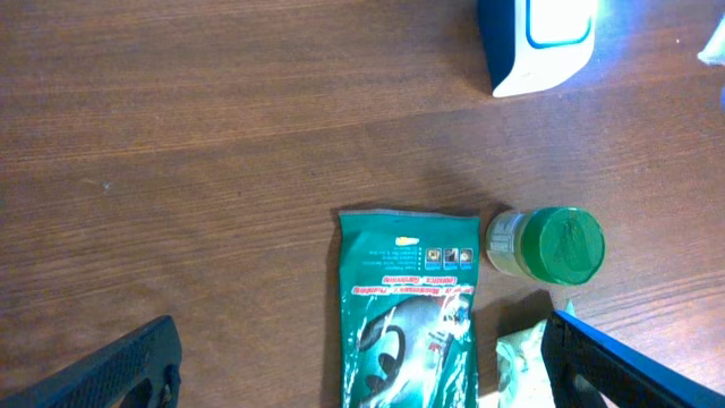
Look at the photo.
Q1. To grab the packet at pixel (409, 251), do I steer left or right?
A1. right

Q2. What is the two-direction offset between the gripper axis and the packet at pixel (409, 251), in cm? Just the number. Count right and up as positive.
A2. (4.2, -11.6)

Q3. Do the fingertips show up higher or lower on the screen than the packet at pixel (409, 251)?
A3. lower

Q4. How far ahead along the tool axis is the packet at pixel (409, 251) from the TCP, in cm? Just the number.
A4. 21.6

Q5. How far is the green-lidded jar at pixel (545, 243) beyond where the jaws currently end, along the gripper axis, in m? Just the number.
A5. 0.185

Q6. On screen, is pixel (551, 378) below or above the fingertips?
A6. below

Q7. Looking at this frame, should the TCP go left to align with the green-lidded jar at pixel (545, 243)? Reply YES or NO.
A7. NO

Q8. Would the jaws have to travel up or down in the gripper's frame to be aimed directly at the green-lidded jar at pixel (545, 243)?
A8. down

